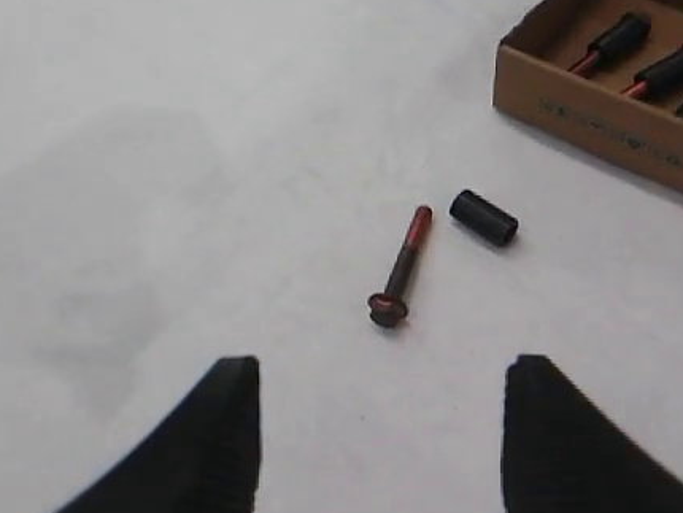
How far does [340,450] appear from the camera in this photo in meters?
0.34

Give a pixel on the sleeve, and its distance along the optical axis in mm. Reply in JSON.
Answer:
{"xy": [483, 221], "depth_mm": 384}

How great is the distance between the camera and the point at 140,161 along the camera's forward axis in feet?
1.46

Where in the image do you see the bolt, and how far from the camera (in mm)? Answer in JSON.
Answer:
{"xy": [402, 266], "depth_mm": 378}

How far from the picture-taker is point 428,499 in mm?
330

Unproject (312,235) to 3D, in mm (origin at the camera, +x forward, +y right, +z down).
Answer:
(403, -15, -11)

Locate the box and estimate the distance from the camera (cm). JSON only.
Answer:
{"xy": [628, 135], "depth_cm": 39.2}

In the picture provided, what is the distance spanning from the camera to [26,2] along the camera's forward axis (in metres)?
0.53

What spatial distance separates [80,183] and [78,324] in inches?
3.53

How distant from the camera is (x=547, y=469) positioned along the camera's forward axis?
9.6 cm

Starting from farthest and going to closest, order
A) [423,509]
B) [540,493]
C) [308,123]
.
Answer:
[308,123] → [423,509] → [540,493]

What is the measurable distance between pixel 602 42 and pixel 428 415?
24.9 cm

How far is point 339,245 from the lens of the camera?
399 millimetres

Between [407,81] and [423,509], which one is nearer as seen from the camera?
[423,509]

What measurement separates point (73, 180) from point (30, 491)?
16.9cm

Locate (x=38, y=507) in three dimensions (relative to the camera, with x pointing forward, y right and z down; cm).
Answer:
(35.0, -12.7, 10.5)

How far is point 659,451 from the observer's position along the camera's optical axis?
330mm

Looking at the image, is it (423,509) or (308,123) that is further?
(308,123)

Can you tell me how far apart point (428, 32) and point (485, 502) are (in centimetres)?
28.7

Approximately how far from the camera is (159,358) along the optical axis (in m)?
0.38
